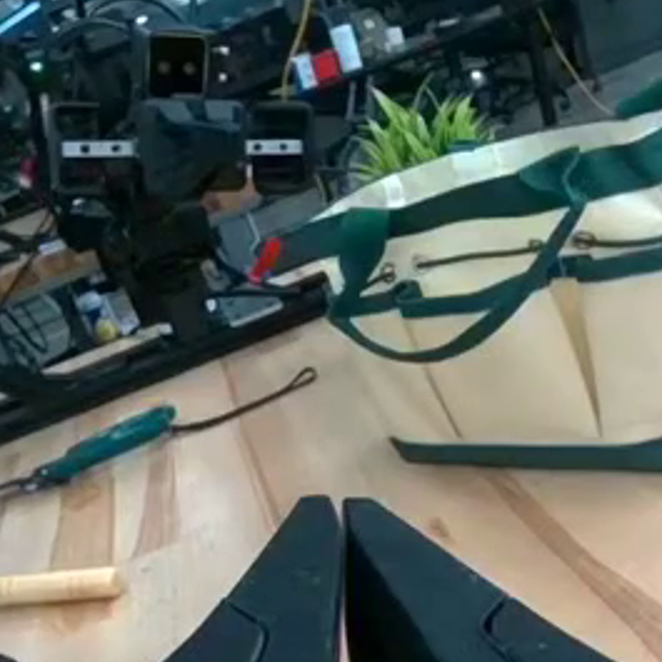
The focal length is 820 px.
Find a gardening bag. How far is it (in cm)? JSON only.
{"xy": [555, 266], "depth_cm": 32.6}
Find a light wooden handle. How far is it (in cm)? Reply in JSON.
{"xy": [76, 583], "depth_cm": 44.5}
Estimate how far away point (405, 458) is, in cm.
45.9
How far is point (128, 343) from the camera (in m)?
0.797
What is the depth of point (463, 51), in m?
4.576
